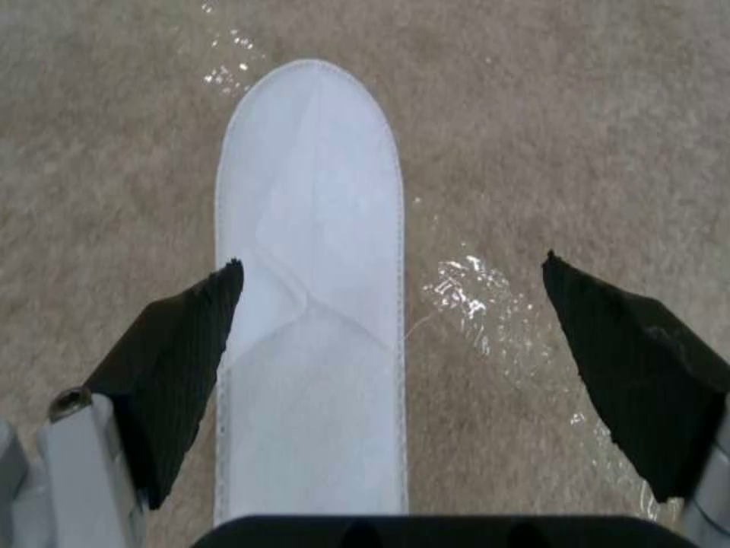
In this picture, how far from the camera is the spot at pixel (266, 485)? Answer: 6.6 inches
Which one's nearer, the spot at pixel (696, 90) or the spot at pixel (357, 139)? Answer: the spot at pixel (357, 139)
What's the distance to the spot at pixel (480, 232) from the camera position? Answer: 9.5 inches
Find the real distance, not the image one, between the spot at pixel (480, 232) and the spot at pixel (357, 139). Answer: 3.7 inches
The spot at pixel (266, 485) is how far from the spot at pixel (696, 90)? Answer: 15.8 inches
